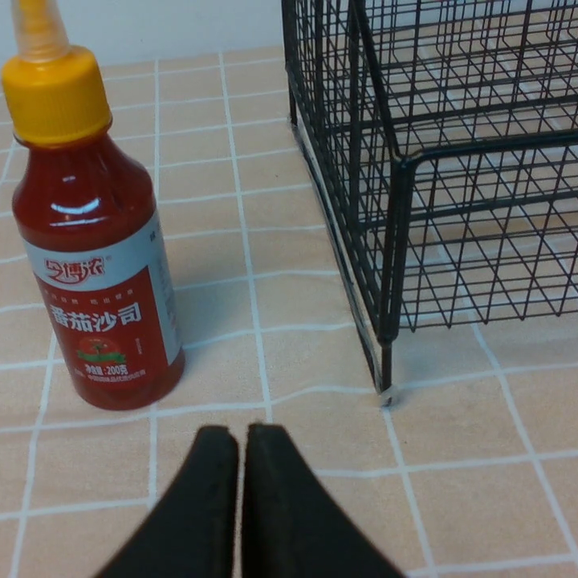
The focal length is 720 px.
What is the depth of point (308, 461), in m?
0.28
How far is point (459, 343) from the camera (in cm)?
31.8
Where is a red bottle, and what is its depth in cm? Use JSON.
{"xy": [84, 211], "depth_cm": 24.5}
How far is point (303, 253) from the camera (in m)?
0.37
